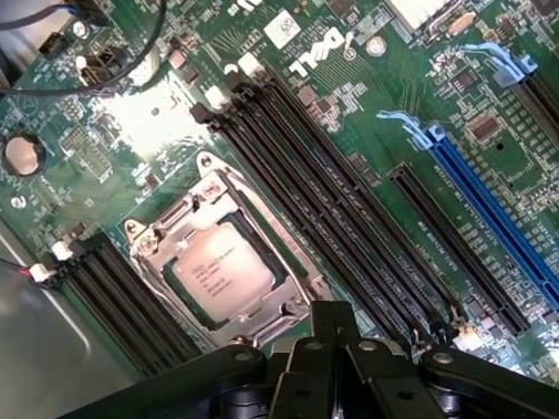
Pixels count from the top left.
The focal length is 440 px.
- depth to the socket near <218, 266>: 0.214 m.
- the point at <164, 308> z distance from camera: 0.237 m.
- the point at <301, 70> vs the point at <449, 363> nearer: The point at <449, 363>.
